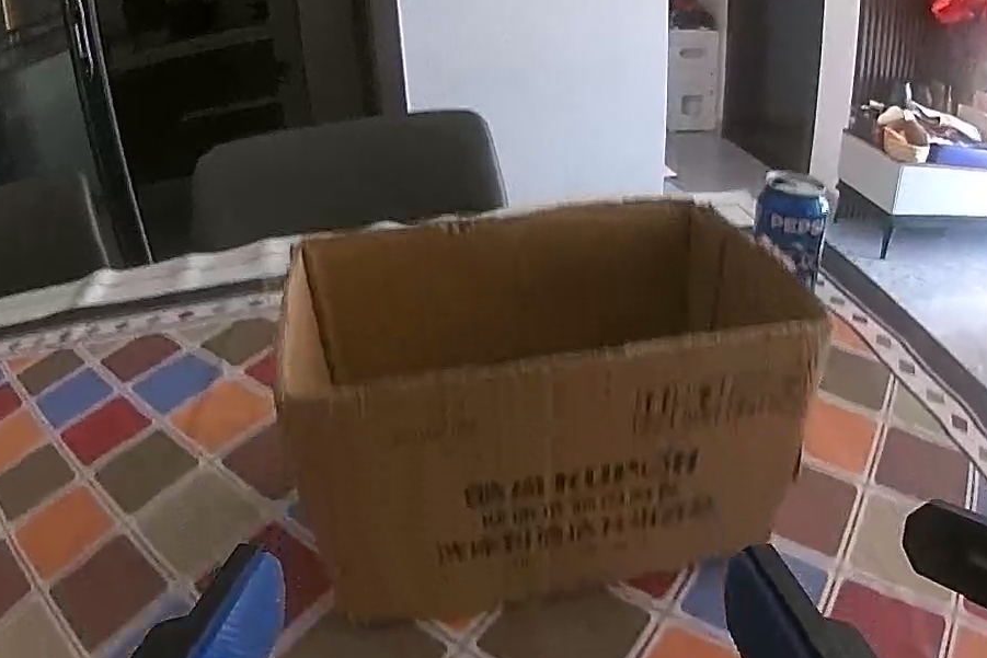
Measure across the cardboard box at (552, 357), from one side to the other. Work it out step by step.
Real span: about 20.0 cm
Opposite edges: (535, 212), (581, 587)
Span in the image = sqrt((581 - 535)^2 + (587 - 212)^2) = 378 px
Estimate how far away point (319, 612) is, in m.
0.334
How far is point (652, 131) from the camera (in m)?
1.504
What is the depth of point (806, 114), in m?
2.738
